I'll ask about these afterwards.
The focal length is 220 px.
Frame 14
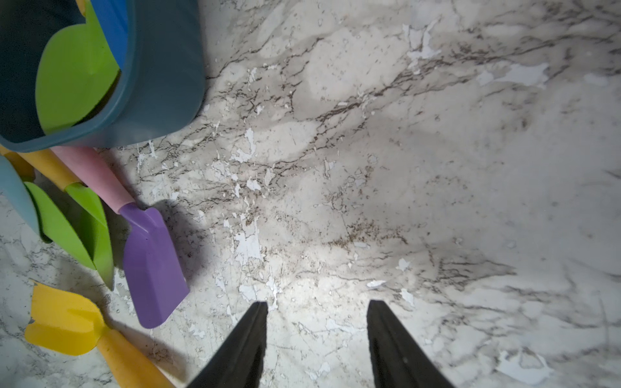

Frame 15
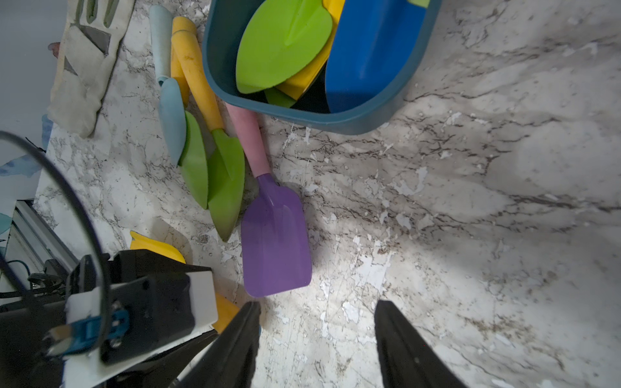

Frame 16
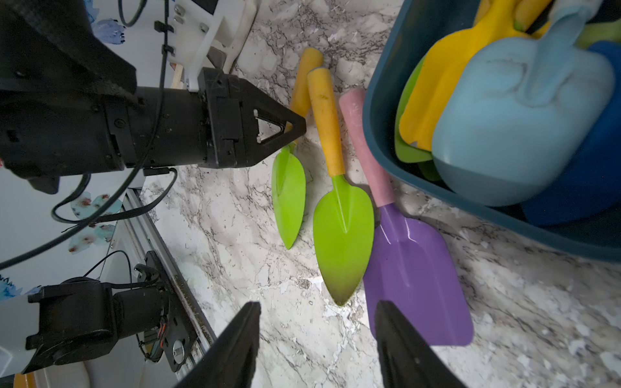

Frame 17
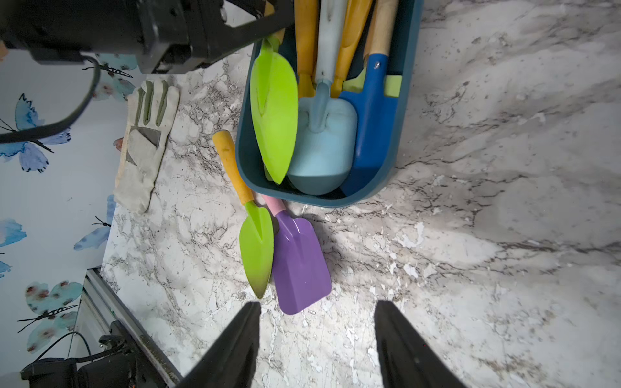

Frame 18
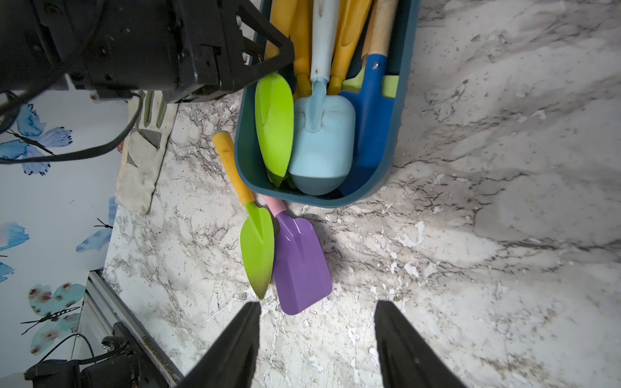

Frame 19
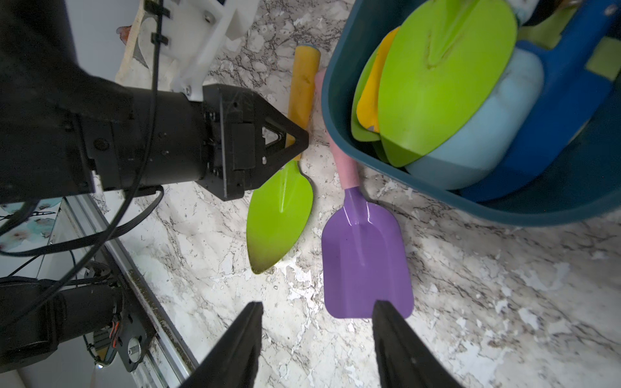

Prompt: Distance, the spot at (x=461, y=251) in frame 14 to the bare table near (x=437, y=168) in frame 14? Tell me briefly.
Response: 49 mm

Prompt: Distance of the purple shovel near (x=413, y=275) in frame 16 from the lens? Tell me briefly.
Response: 175 mm, roughly.

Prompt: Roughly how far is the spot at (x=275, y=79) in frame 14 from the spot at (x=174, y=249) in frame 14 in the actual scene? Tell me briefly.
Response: 151 mm or so.

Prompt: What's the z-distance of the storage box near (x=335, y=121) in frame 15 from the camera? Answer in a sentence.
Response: The storage box near (x=335, y=121) in frame 15 sits about 124 mm away.

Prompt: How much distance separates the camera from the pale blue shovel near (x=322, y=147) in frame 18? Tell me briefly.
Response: Looks like 202 mm.

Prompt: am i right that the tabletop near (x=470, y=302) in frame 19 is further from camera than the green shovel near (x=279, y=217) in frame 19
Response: no

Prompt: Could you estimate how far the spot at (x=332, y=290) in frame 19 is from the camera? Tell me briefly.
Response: Depth: 185 mm.

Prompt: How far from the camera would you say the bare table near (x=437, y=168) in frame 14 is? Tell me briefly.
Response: About 134 mm from the camera.

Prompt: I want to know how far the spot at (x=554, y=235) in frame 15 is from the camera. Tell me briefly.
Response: Approximately 136 mm.

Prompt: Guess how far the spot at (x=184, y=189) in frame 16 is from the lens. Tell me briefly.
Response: Around 397 mm.

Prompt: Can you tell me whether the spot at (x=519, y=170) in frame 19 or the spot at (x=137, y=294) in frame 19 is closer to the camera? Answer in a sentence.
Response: The spot at (x=519, y=170) in frame 19 is closest.

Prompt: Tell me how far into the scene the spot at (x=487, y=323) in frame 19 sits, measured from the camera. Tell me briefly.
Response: About 156 mm from the camera.

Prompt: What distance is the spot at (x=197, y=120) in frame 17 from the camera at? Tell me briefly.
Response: Approximately 390 mm.

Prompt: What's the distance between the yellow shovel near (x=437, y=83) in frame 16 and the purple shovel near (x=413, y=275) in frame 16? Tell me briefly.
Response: Around 136 mm.

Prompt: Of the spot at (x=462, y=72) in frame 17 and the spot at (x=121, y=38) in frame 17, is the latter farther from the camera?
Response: no

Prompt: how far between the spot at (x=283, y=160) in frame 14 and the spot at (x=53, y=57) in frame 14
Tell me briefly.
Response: Straight line: 217 mm.

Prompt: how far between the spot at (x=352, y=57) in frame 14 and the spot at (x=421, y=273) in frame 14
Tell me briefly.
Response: Around 140 mm.

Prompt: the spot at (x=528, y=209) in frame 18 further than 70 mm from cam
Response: yes

